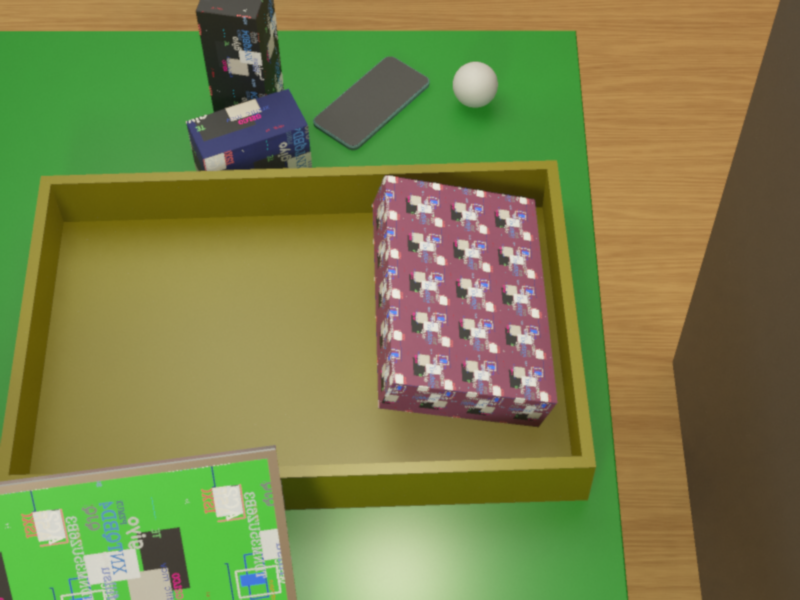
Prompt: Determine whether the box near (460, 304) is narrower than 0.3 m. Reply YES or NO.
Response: YES

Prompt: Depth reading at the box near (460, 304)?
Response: 1.46 m

